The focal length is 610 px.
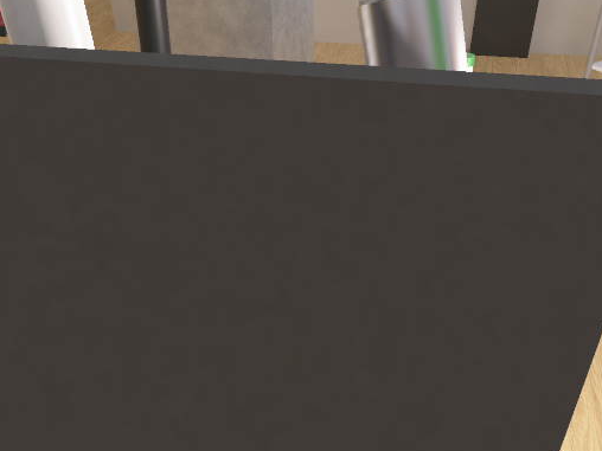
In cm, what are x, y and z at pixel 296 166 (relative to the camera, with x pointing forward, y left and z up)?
(31.8, 0.2, 3.1)

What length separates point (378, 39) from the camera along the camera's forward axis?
1.370ft

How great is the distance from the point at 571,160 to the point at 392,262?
0.10 m

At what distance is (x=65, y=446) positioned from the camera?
1.722 ft

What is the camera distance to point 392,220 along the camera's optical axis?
32.2cm

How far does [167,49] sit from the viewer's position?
45.23 inches

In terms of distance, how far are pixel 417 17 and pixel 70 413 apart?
0.40 meters

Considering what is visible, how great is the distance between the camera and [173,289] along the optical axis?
0.39m

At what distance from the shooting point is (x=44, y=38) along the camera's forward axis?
50.3cm

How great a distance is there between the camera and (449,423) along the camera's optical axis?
0.39 meters

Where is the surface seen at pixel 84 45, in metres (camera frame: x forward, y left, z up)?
(0.529, 0.187, 0.156)

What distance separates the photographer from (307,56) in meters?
2.65

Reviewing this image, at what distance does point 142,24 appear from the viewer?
43.70 inches

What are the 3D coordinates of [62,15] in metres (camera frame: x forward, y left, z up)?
(0.503, 0.196, 0.172)
